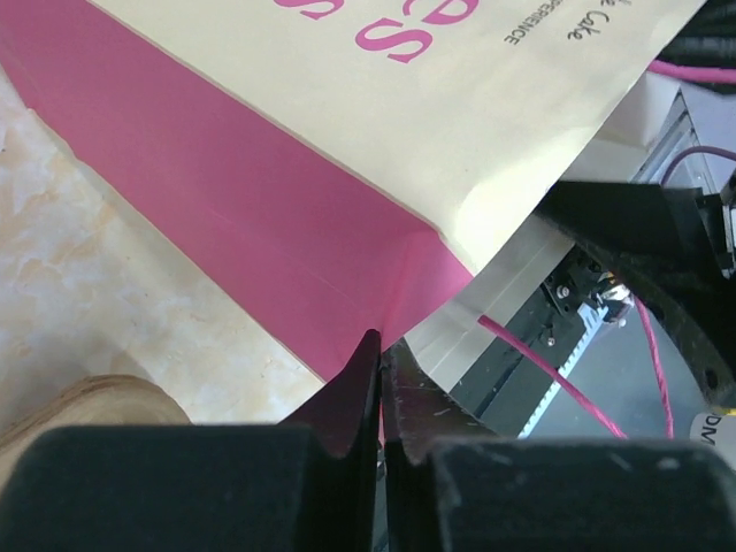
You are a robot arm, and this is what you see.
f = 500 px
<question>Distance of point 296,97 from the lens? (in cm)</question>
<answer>12.5 centimeters.</answer>
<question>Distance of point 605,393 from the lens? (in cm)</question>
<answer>56.6 centimeters.</answer>
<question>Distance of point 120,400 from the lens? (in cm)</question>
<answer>23.3 centimeters.</answer>
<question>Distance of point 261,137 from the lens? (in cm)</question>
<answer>13.0 centimeters.</answer>
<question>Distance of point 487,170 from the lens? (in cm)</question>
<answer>11.3 centimeters.</answer>
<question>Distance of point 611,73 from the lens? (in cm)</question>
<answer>12.5 centimeters.</answer>
